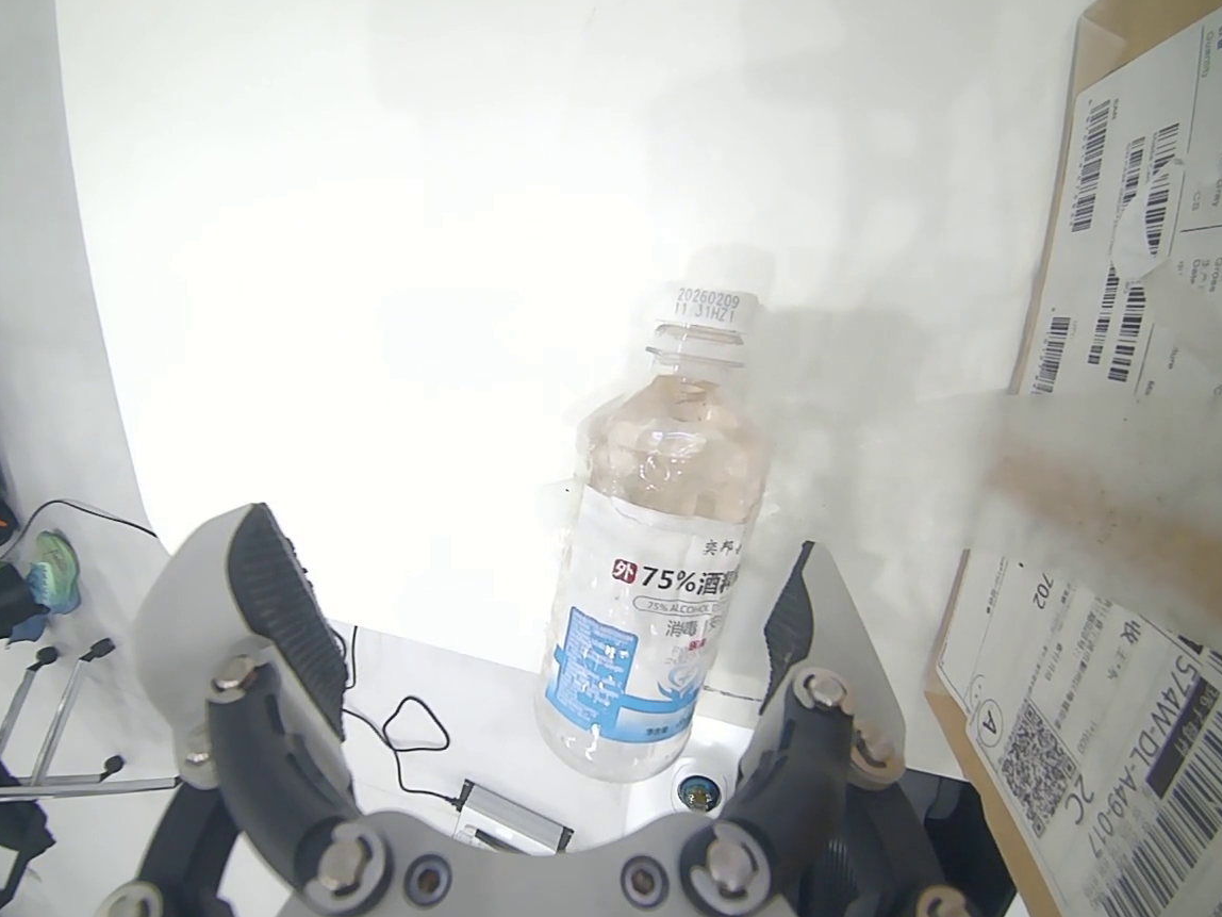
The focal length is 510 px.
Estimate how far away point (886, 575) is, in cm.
19.8
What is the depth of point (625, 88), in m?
0.16
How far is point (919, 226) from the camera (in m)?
0.15
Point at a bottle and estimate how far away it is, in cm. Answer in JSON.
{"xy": [675, 457], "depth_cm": 15.4}
